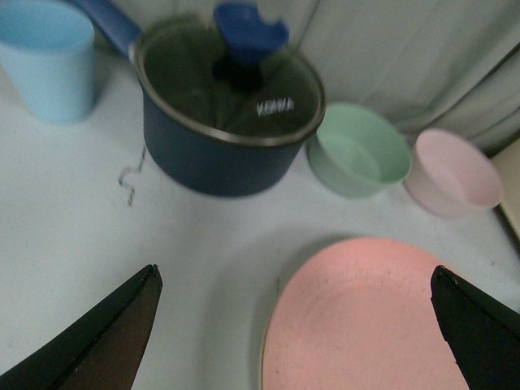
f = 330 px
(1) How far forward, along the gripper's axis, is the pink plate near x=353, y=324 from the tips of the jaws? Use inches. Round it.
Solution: It's 4 in.
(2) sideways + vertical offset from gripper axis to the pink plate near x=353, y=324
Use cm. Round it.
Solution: Go 7 cm right and 16 cm down.
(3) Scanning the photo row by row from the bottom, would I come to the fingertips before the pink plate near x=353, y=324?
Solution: No.
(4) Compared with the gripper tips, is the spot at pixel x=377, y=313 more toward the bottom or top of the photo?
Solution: The spot at pixel x=377, y=313 is closer to the bottom edge than the gripper tips.
